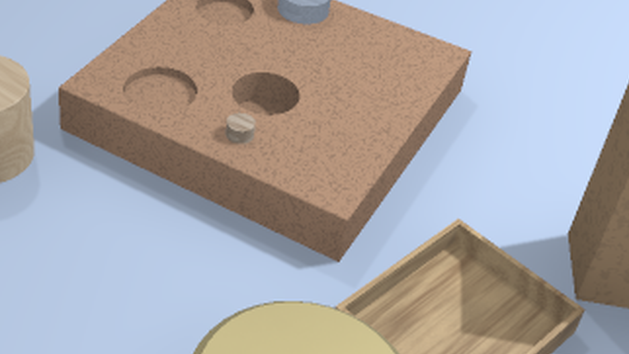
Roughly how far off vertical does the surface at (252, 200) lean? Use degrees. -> 0
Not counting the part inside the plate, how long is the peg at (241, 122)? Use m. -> 0.008
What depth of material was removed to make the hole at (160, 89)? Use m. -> 0.005
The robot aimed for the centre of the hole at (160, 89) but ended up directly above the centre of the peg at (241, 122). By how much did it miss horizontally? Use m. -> 0.049
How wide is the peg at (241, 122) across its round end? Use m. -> 0.013
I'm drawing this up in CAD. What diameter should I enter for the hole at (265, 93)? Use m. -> 0.033
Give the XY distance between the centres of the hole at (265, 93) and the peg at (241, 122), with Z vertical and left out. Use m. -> 0.035
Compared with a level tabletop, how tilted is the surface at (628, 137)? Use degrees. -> 90
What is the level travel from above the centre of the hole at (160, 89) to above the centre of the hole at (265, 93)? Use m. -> 0.052
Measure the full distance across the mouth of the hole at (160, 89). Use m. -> 0.036
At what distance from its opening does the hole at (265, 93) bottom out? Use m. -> 0.018
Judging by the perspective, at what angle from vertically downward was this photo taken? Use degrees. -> 47
